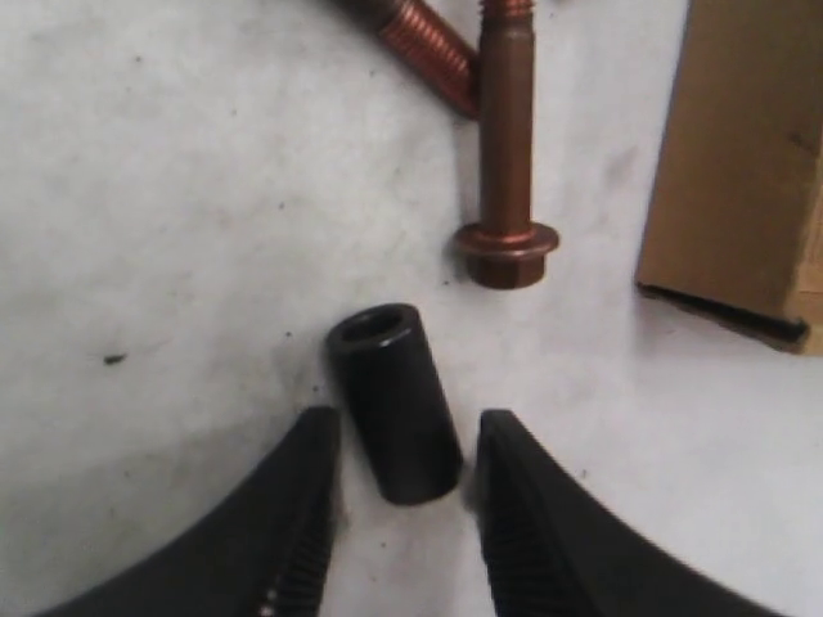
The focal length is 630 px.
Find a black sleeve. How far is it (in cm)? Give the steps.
Pixel: (395, 401)
Edge pixels: (364, 309), (425, 502)
Size in the image = sqrt((425 - 364)^2 + (502 - 309)^2) = 202 px
Real size: about 3.8 cm
Depth = focal length * real size / size in the image = 630 * 3.8 / 202 = 11.9 cm
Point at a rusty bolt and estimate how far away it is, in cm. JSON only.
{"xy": [507, 142], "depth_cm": 11.2}
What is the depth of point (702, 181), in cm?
13.5
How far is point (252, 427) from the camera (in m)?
0.11
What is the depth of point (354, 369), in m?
0.11
